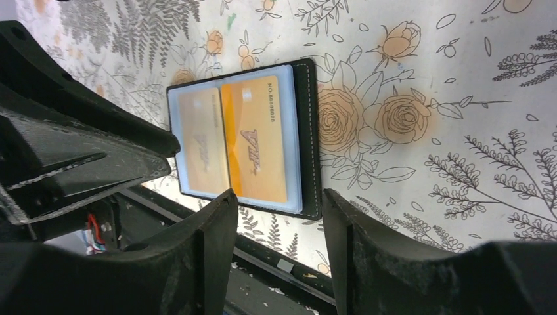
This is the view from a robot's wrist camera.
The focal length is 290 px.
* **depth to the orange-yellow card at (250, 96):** 20 cm
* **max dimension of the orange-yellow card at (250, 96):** 8 cm
